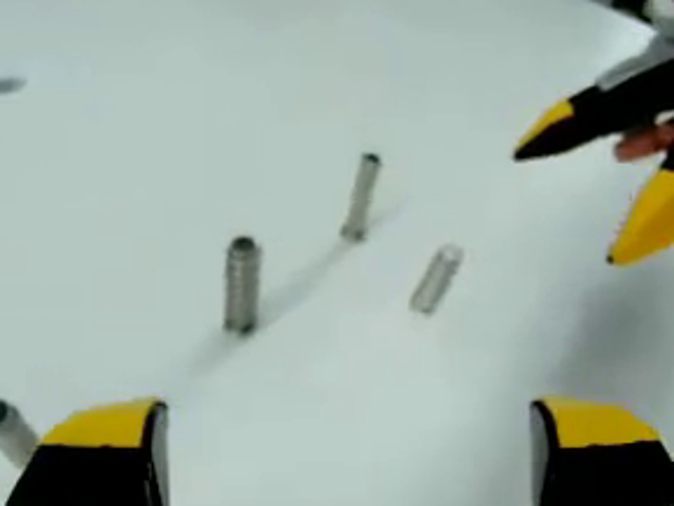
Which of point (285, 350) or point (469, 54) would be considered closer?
point (285, 350)

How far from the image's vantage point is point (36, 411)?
0.19 m

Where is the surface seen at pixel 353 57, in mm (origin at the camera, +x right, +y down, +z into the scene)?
(19, -222, 532)

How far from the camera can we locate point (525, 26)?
0.81 metres

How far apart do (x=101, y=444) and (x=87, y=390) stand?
0.486ft

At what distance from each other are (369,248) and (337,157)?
101mm

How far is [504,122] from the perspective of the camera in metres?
0.47

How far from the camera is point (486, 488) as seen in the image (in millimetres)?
201

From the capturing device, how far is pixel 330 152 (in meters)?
0.38

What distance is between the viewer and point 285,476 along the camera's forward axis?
0.20 meters

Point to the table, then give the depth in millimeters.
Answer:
(264, 24), 577 millimeters

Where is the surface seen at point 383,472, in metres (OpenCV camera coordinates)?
(0.020, 0.097, 0.203)

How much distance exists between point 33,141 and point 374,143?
276mm

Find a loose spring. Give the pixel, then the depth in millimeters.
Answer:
(434, 278), 281 millimeters

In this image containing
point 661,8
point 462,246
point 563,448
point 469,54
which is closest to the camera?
point 563,448

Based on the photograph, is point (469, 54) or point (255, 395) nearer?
point (255, 395)

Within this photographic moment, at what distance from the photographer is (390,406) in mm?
228

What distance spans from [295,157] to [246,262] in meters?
0.17

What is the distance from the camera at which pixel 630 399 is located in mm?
242
